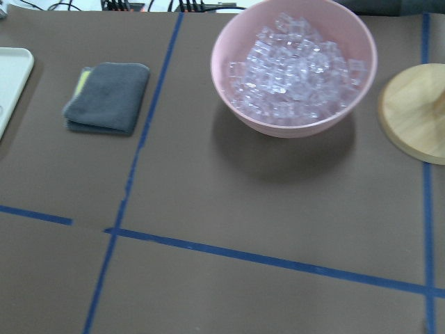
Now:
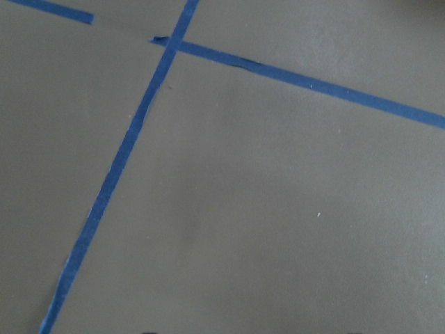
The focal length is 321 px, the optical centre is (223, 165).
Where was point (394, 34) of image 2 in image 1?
[238, 205]
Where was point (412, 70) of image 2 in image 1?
[248, 227]
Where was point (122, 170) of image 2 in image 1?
[93, 314]
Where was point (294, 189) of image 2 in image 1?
[184, 314]
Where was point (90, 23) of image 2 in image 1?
[70, 225]
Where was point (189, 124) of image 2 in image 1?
[126, 281]
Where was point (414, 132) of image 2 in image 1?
[250, 268]
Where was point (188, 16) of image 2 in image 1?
[122, 212]
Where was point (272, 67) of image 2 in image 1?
[169, 238]
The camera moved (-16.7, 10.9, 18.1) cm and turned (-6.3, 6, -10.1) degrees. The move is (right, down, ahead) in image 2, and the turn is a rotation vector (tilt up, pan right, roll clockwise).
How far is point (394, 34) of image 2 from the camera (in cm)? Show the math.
Same point in image 1: (238, 205)
Lens distortion: small
Without the rotation = (238, 205) rotated by (6.3, -6, 10.1) degrees = (200, 169)
Shift in x = 200 - 394 = -194 px
Pixels from centre = 200 - 223 = -23 px
Depth = (focal length * move right - pixels from centre * move ahead) / shift = (321 * (-16.7) - (-23) * 18.1) / (-194) = (-5360.7 - (-416.3)) / (-194) = -4944.4 / (-194) = 25.5 cm
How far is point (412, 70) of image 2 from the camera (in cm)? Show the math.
Same point in image 1: (248, 227)
Lens distortion: small
Without the rotation = (248, 227) rotated by (6.3, -6, 10.1) degrees = (206, 192)
Shift in x = 206 - 412 = -206 px
Pixels from centre = 206 - 223 = -17 px
Depth = (focal length * move right - pixels from centre * move ahead) / shift = (321 * (-16.7) - (-17) * 18.1) / (-206) = (-5360.7 - (-307.7)) / (-206) = -5053 / (-206) = 24.5 cm
